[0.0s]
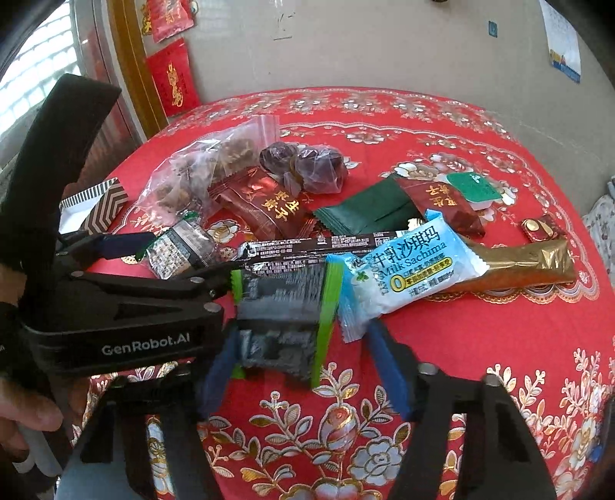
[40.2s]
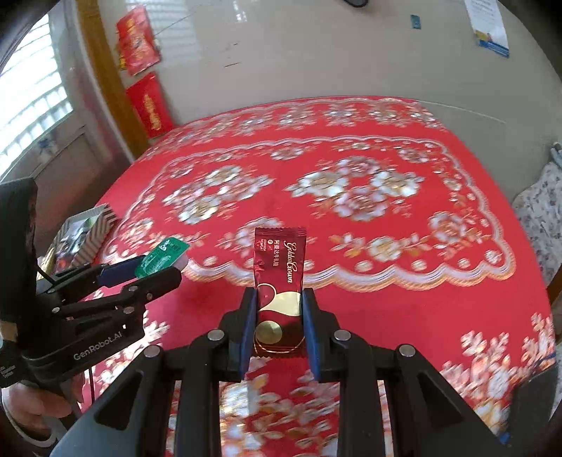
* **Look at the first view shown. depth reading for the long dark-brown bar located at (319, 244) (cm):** 14.4
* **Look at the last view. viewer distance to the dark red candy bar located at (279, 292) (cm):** 11.7
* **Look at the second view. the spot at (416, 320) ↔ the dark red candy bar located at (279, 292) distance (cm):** 10.9
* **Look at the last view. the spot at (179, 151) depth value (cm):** 44.8
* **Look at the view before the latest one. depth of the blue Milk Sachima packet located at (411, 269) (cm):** 10.9
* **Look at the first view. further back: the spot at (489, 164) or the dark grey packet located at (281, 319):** spot at (489, 164)
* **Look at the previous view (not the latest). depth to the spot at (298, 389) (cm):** 10.8
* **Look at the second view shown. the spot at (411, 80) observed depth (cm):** 41.0
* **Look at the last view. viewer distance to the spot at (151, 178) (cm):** 39.2
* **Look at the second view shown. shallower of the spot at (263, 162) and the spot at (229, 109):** spot at (263, 162)
